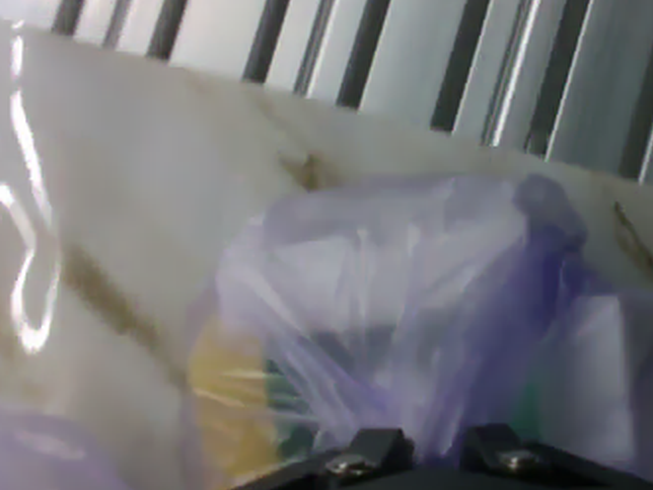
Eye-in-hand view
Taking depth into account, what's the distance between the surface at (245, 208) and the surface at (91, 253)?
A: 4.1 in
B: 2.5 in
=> B
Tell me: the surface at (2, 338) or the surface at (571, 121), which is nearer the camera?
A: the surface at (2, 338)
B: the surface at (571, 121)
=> B
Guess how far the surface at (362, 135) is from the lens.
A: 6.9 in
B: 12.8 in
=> B
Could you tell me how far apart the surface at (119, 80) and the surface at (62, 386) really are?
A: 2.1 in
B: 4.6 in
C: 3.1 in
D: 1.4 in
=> B
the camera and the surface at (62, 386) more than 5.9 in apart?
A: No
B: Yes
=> B
